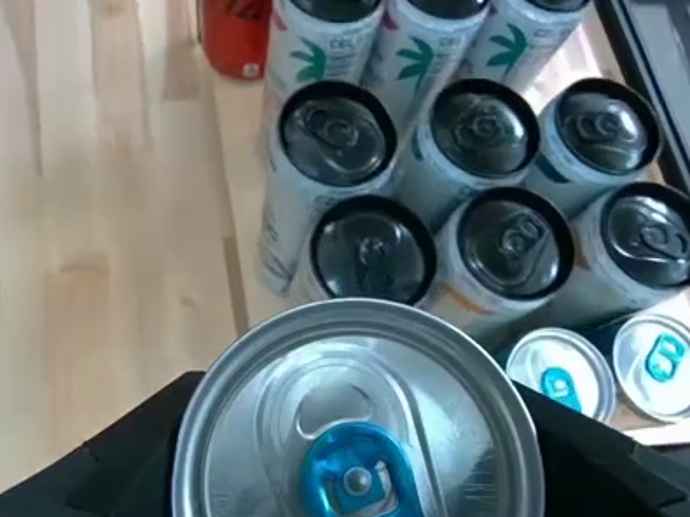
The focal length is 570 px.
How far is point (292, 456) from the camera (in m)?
0.078
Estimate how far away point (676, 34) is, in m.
1.771
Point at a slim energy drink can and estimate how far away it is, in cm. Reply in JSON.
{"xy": [331, 140], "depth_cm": 24.8}
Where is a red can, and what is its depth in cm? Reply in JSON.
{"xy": [222, 28], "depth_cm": 39.0}
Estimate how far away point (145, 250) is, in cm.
43.4
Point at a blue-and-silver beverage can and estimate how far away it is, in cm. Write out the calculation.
Location: (600, 151)
Opposite edges: (542, 112), (635, 179)
Size in the image = sqrt((635 - 542)**2 + (179 - 112)**2) = 115 px
Real size ~ 5.3 cm
Depth = focal length * real size / size in the image = 570 * 5.3 / 115 = 26.3 cm
